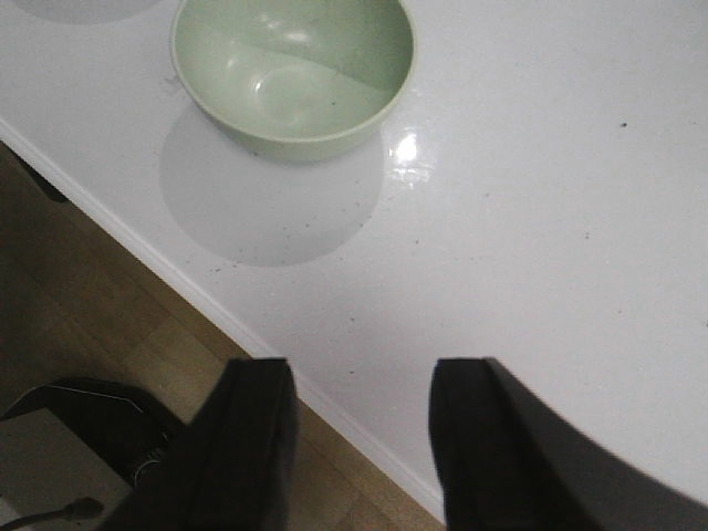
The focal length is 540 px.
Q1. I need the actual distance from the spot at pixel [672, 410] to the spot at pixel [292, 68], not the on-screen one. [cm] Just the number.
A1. 30.3

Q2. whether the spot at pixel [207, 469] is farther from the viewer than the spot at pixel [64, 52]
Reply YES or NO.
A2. NO

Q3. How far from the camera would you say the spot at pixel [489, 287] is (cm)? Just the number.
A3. 32.0

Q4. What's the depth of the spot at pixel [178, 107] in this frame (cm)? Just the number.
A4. 35.0

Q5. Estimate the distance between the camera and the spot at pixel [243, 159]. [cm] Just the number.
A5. 34.0

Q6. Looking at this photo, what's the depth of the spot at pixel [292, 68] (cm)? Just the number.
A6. 35.8

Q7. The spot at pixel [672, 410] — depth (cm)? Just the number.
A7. 30.1

